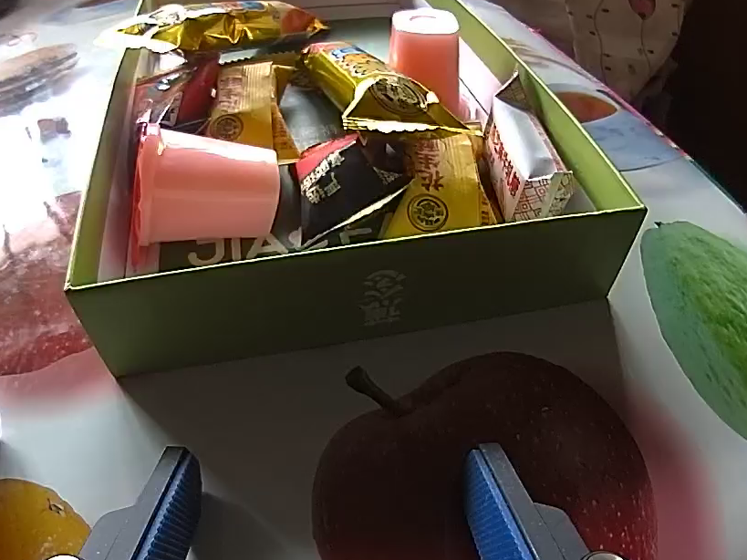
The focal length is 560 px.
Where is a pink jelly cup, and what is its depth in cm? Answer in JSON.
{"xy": [199, 191], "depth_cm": 15.0}
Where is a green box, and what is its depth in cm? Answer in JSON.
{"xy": [358, 305], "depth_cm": 13.9}
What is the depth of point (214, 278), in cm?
12.3
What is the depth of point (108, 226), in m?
0.152
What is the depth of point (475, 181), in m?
0.161
